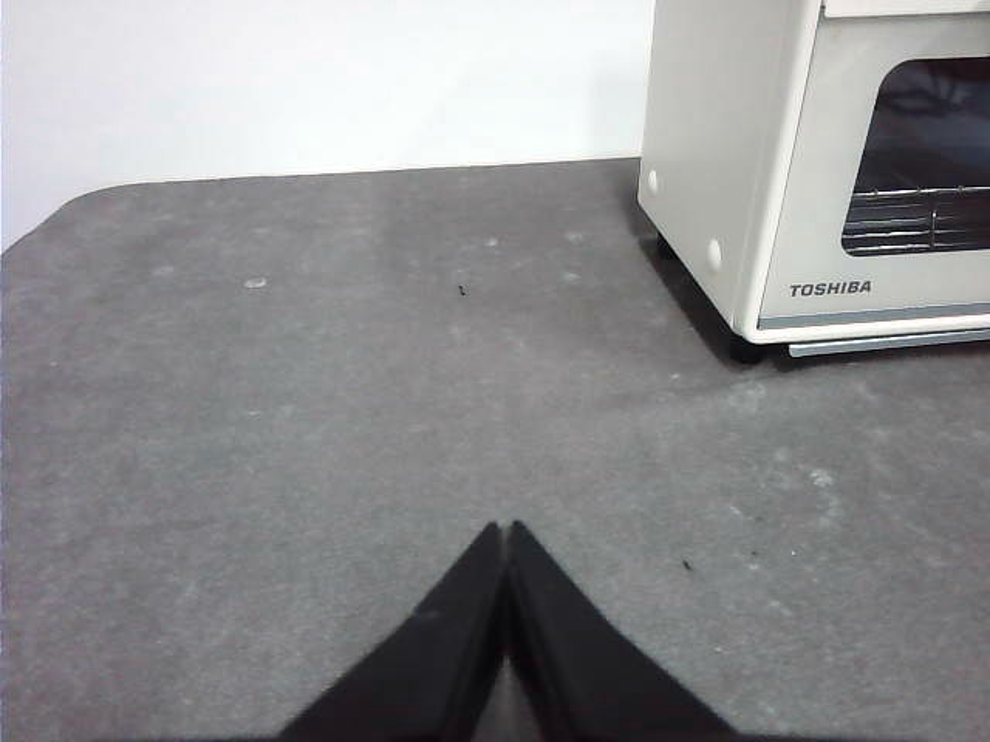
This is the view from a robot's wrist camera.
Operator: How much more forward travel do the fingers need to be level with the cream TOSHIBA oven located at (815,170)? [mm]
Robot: 218 mm
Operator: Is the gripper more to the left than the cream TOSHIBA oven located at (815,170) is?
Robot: yes
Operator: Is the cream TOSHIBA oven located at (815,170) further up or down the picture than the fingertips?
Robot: up
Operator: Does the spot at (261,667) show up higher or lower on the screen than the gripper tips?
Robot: lower
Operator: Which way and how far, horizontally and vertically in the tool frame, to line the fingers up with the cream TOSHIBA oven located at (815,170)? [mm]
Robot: right 135 mm; up 45 mm
